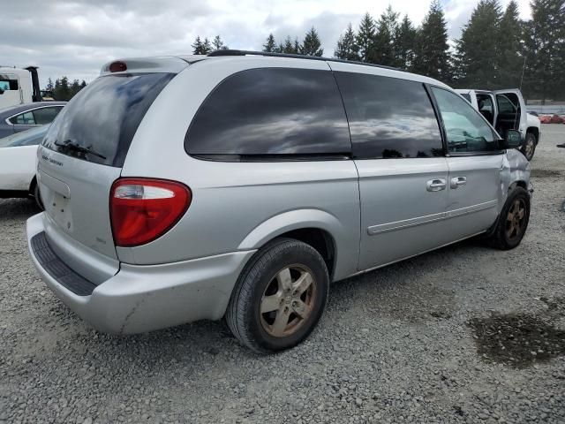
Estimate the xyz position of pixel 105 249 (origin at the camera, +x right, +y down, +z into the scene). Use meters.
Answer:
(-0.88, 0.19, 2.16)

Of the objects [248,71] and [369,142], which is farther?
[369,142]

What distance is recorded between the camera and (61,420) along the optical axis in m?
2.12

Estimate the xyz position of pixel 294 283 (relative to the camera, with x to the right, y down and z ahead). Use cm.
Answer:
(7, 43, 263)

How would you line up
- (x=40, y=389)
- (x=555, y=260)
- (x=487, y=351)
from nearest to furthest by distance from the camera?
(x=40, y=389) → (x=487, y=351) → (x=555, y=260)

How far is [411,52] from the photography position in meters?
64.6

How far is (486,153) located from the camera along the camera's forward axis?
4.03 meters

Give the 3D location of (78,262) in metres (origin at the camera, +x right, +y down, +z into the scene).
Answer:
(-1.11, 0.28, 2.36)

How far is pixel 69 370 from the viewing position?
2500 millimetres

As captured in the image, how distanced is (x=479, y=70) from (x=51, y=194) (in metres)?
74.3

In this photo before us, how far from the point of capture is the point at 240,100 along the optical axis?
239 cm

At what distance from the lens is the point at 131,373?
8.18 ft

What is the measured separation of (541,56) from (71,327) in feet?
253

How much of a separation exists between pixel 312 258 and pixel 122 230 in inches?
44.4

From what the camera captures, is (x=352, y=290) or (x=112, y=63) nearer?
(x=112, y=63)

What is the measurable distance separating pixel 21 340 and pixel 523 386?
3046mm

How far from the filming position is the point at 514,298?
352 centimetres

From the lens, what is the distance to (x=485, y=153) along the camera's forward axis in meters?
4.02

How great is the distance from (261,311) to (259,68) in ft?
4.61

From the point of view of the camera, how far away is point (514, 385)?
7.91ft

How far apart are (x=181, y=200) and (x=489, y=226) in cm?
340

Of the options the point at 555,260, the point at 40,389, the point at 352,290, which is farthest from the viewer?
the point at 555,260

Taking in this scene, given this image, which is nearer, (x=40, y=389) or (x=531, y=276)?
(x=40, y=389)
